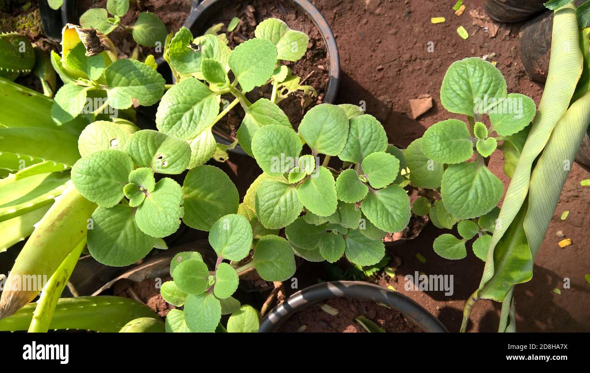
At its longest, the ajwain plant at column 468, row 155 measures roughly 223 millimetres.
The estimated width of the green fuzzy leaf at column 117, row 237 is 75 millimetres.
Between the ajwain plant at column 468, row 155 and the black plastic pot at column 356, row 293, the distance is 284 millimetres.
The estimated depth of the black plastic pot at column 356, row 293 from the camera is 759 millimetres.
